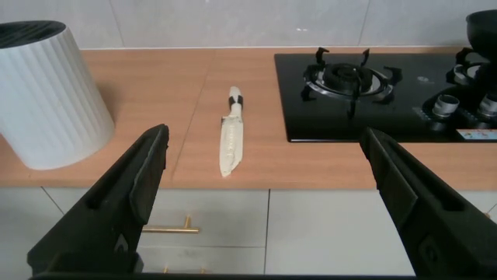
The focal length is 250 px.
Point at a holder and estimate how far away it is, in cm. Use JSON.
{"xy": [49, 93], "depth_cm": 36.1}
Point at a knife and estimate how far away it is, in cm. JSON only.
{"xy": [231, 131], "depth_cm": 46.5}
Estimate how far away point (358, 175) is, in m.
0.41
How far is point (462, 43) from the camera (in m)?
0.82
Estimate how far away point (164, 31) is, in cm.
84.5
